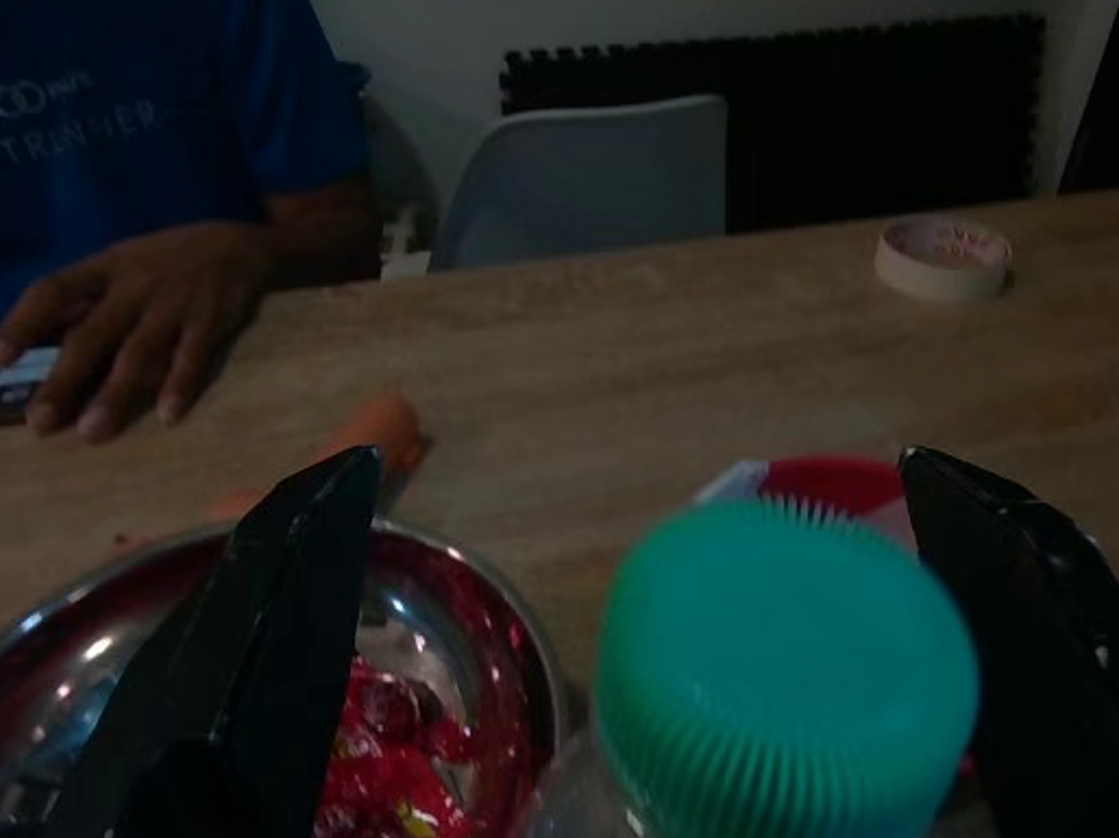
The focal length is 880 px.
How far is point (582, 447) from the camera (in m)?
0.428
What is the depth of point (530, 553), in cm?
36.5
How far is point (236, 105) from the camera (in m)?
0.666
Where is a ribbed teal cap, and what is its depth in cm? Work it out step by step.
Pixel: (787, 680)
Endpoints: (602, 648), (962, 749)
Size in pixels = sqrt((962 - 602)^2 + (749 - 648)^2) = 374 px
Physical size ≈ 2.7 cm
Depth = focal length * physical size / size in pixels = 880 * 2.7 / 374 = 6.4 cm
